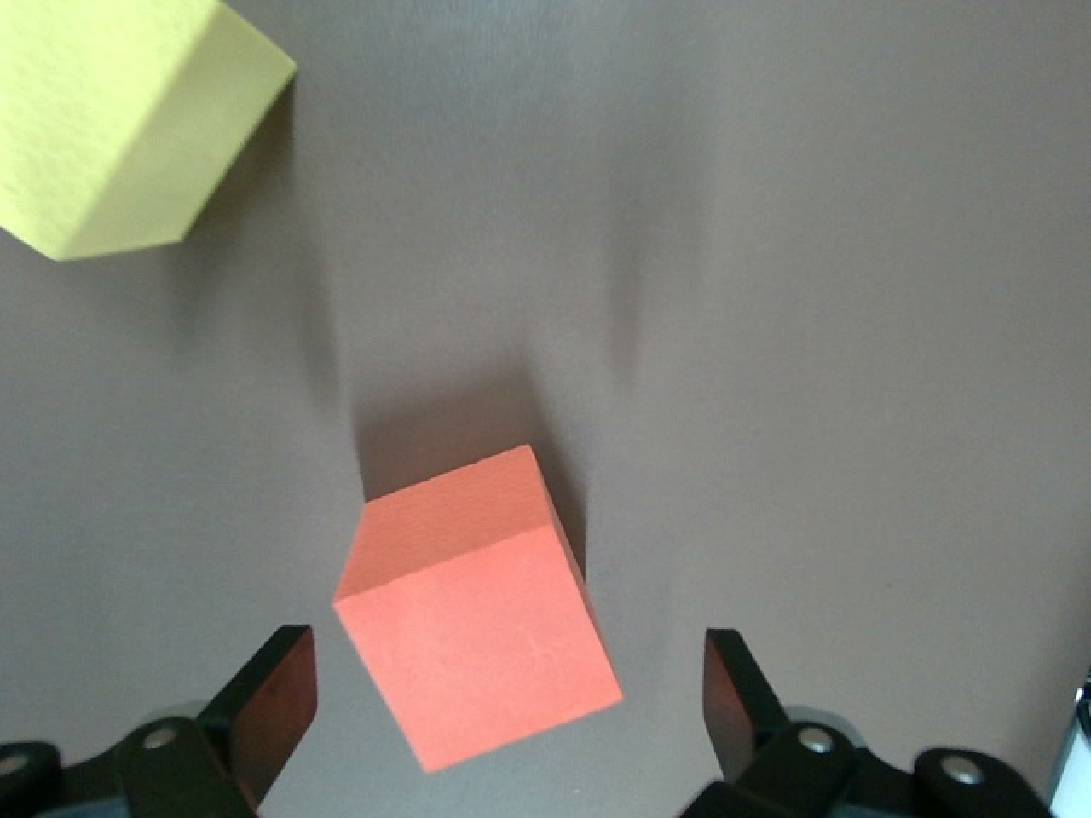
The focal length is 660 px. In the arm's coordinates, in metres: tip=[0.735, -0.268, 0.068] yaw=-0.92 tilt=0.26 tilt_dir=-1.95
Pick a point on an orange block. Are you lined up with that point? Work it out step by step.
Orange block: at (481, 612)
Spot straight below the gripper: (506, 637)
Gap right in the picture ≈ -0.005 m
Gap up in the picture ≈ 0.008 m
Picture right, in the arm's axes = (cos(yaw), sin(yaw)) = (cos(-0.92), sin(-0.92)) = (0.606, -0.796)
Picture up, in the arm's axes = (-sin(yaw), cos(yaw)) = (0.796, 0.606)
Move = gap right × picture right + gap up × picture up = -0.005 × (0.606, -0.796) + 0.008 × (0.796, 0.606) = (0.003, 0.009) m
Target = tip + move = (0.735, -0.268) + (0.003, 0.009) = (0.738, -0.259) m
Length of the move = √(0.003² + 0.009²) = 0.009 m
Lined up (within 0.02 m)? 0.009 < 0.02, so yes
